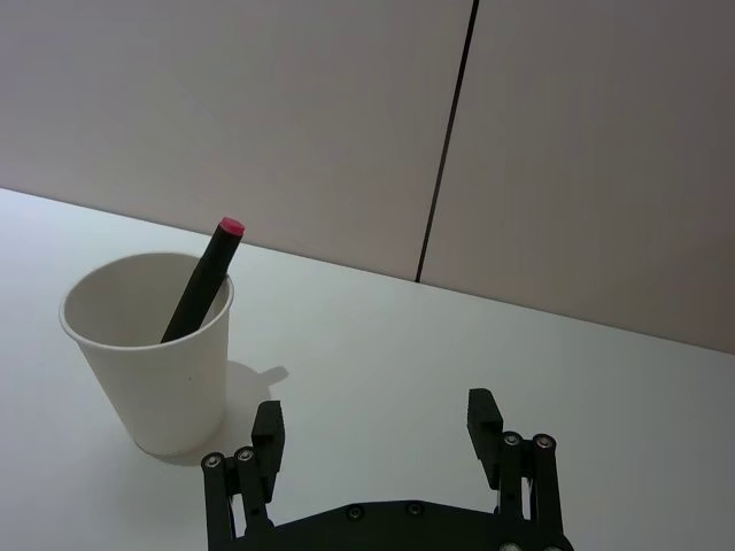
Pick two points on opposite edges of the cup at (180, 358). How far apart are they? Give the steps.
True span ~ 13.1 cm
Endpoints: (119, 260), (220, 422)
Apparent span = sqrt((220 - 119)**2 + (422 - 260)**2) = 191 px
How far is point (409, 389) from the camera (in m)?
0.380
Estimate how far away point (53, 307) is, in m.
0.406
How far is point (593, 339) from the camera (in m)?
0.452
